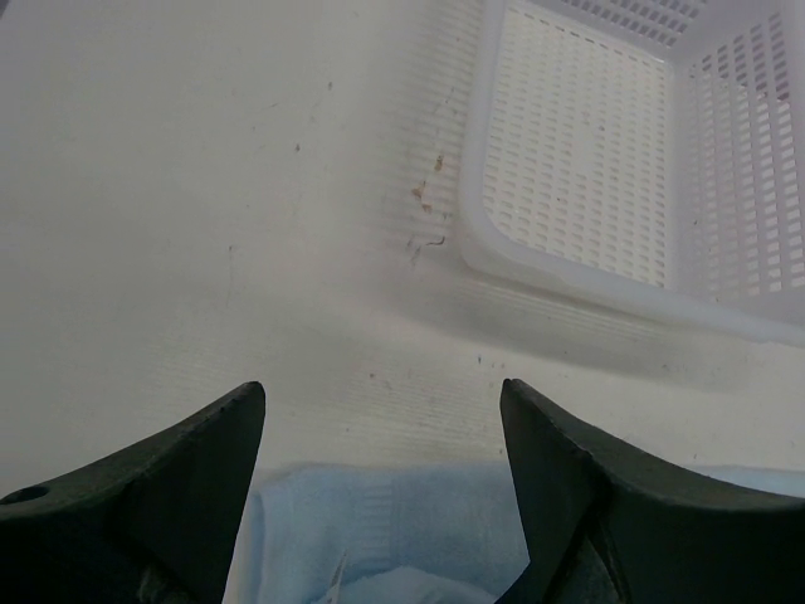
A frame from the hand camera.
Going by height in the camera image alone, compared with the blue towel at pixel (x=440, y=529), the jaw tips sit higher.
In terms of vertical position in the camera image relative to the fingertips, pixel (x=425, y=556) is further down.
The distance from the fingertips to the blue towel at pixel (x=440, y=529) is 0.192 m.
